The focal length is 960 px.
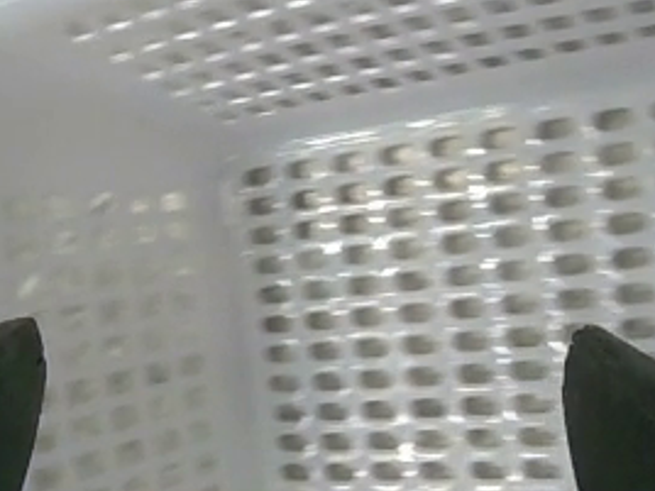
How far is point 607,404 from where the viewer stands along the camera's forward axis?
0.125 m

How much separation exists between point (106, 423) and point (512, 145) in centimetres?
14.1

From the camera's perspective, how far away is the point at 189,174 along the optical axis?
303mm

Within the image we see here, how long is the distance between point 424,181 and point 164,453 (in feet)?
0.369

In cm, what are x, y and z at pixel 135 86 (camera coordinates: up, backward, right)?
(4.4, -26.4, -5.3)

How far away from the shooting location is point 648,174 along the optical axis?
257 millimetres

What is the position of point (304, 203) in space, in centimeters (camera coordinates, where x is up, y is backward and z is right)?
(1.3, -30.4, -0.7)

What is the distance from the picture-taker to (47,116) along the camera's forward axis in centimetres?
25.8

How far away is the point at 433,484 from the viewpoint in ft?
0.950

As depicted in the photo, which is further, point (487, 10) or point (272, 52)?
point (272, 52)

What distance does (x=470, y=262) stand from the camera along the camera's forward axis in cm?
28.0

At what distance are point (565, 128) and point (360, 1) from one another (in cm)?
7.8

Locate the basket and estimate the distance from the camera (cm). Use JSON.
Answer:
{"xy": [507, 260], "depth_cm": 27.5}

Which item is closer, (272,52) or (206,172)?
(272,52)

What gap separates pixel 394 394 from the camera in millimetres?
293

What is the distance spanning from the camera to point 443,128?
0.920ft

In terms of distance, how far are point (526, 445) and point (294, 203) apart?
0.101m
